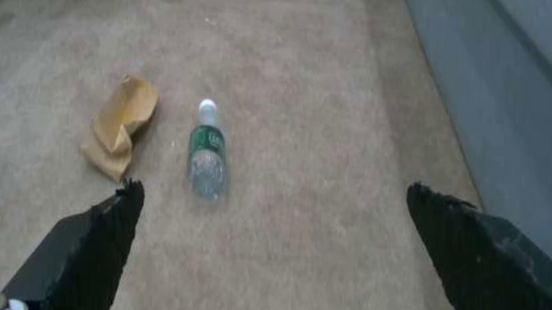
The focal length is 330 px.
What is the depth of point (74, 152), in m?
0.553
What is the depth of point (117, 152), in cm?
49.6
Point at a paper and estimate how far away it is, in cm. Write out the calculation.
Location: (128, 108)
Opposite edges: (99, 168), (142, 78)
Span in the image = √((142 - 99)² + (168 - 78)²) = 100 px
Real span ≈ 15.9 cm
Distance from the camera = focal length · real span / span in the image = 330 · 15.9 / 100 = 52.5 cm
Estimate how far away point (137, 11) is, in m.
0.882
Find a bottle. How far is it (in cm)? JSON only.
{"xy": [207, 147], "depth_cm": 45.9}
